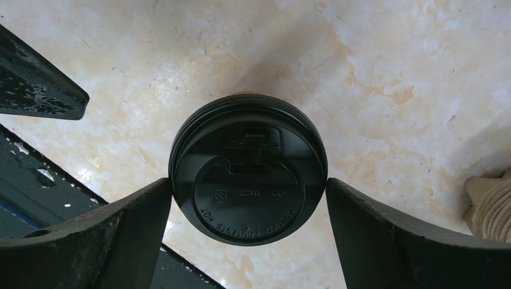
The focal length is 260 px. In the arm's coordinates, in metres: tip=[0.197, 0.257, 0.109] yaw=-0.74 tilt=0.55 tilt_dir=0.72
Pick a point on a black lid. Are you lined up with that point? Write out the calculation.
Black lid: at (247, 165)
Spot straight below the gripper: (248, 182)
Offset right in the picture ≈ -0.001 m
Offset up in the picture ≈ 0.016 m
Picture right, in the arm's axes = (cos(yaw), sin(yaw)) = (cos(-0.74), sin(-0.74)) = (0.738, -0.674)
Picture up, in the arm's axes = (-sin(yaw), cos(yaw)) = (0.674, 0.738)
Move = offset right × picture right + offset up × picture up = -0.001 × (0.738, -0.674) + 0.016 × (0.674, 0.738) = (0.010, 0.012) m
Target = tip + move = (0.197, 0.257) + (0.010, 0.012) = (0.207, 0.269) m
Length of the move = √(0.010² + 0.012²) = 0.016 m
Lined up (within 0.02 m)? 0.016 < 0.02, so yes
